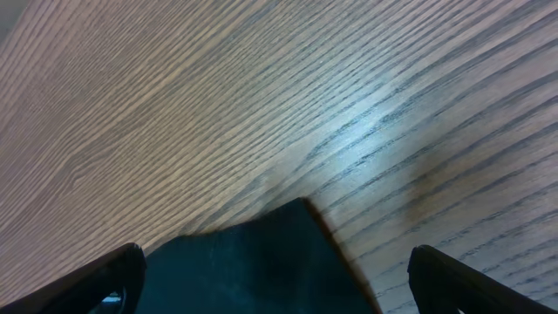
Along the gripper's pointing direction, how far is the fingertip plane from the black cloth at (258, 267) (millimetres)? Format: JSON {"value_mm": 54}
